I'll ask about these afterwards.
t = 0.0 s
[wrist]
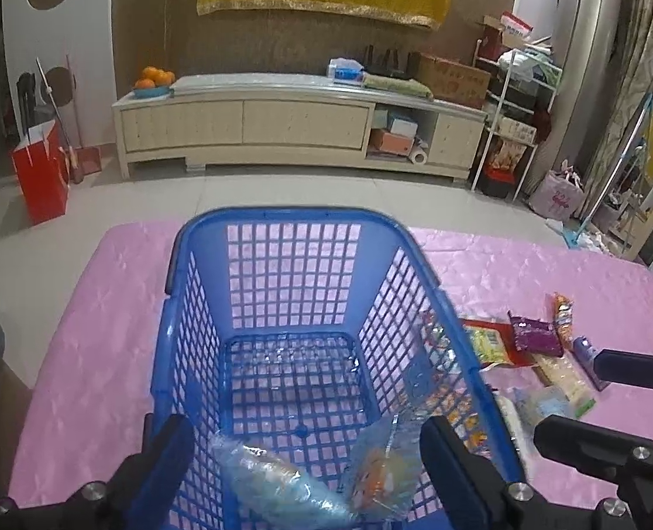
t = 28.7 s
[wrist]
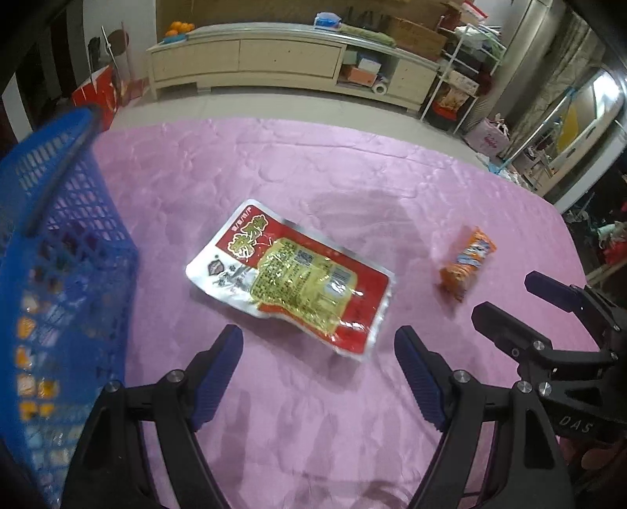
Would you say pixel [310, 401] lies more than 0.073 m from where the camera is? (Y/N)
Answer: Y
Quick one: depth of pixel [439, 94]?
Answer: approximately 1.085 m
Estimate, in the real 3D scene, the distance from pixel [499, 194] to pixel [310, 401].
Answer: approximately 0.407 m
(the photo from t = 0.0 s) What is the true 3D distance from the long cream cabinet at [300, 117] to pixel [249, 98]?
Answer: approximately 0.235 m
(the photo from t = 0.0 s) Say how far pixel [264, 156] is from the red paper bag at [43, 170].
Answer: approximately 0.960 m
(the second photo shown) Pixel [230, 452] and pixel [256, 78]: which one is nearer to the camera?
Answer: pixel [230, 452]
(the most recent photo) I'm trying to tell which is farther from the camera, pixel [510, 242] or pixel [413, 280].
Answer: pixel [510, 242]
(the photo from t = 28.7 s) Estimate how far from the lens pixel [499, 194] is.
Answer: approximately 0.307 m
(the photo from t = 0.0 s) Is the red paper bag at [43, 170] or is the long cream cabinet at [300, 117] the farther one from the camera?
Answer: the long cream cabinet
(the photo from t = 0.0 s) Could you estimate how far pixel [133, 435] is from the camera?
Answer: approximately 0.238 m
